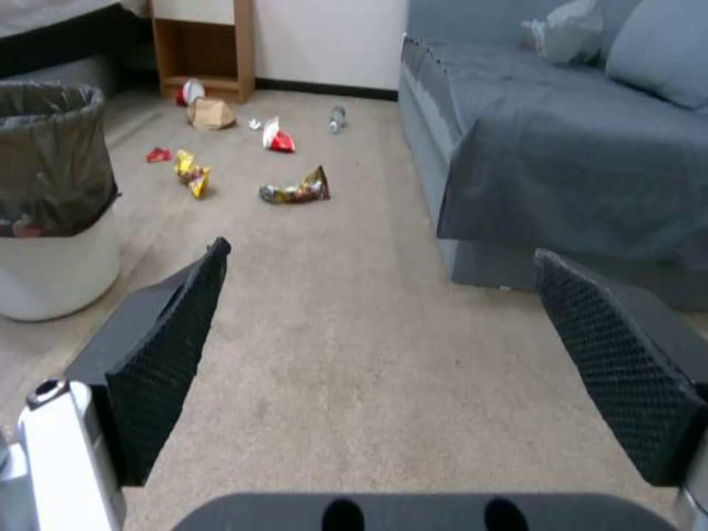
Operator: depth check: pixel (40,231) beyond pixel (447,296)? Answer yes or no.
Robot: no
Operator: What is the depth value of the trash can at (51,200)? [cm]
Robot: 53.1cm
Operator: Do you think pixel (402,34) or pixel (90,125) is closer to the camera?
Robot: pixel (90,125)
Operator: Judge whether pixel (439,389) lies more than 20cm away from the camera. Answer yes or no.
Robot: yes
Operator: Is pixel (302,52) less than 300cm from the camera? Answer yes or no.
Robot: yes
Operator: Could you check if pixel (313,137) is closer to the camera than 400cm? Answer yes or no.
Robot: yes
